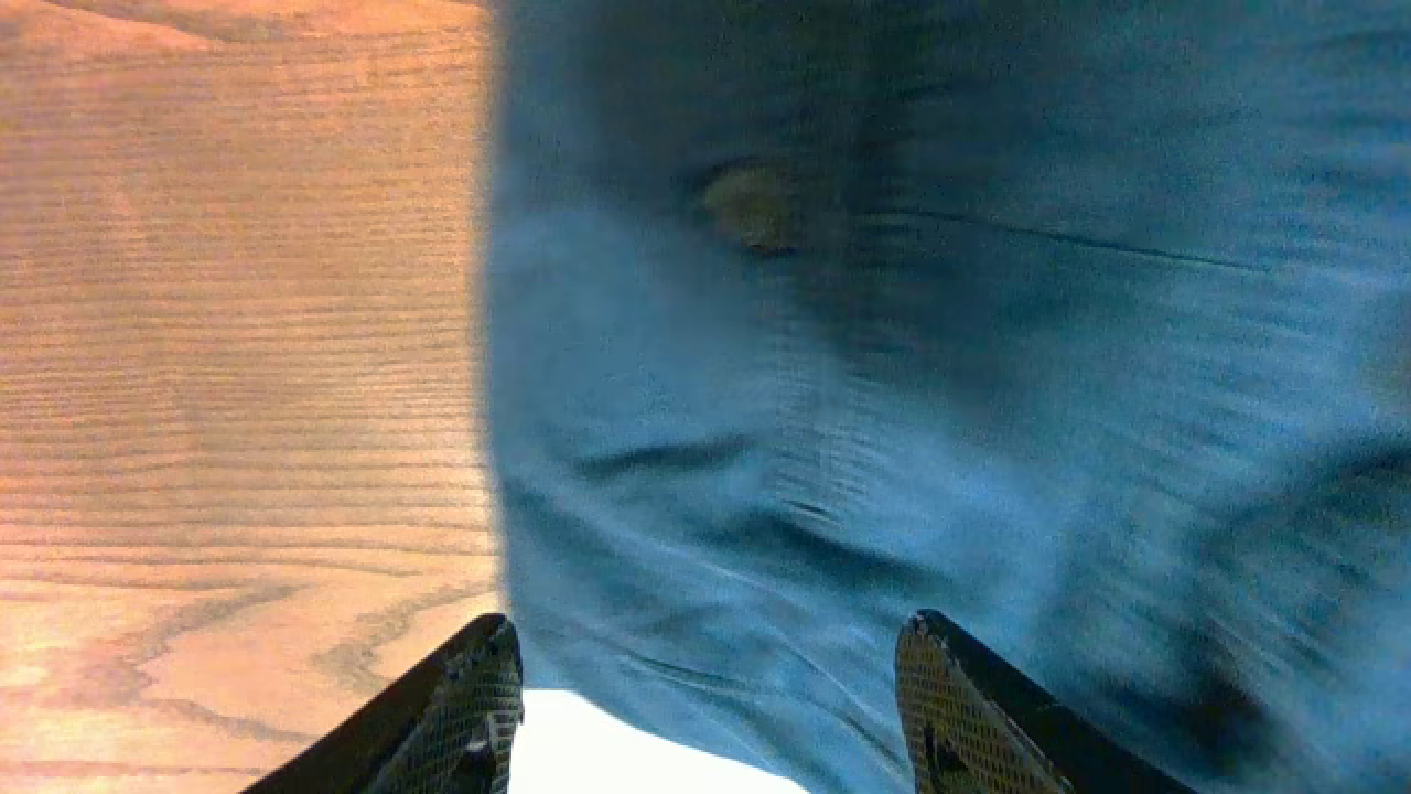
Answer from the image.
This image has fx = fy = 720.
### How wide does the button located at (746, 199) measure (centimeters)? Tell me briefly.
2.6 centimeters or so.

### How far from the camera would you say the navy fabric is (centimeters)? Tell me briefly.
23.7 centimeters.

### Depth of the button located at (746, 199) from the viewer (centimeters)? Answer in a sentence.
The camera is 22.6 centimeters from the button located at (746, 199).

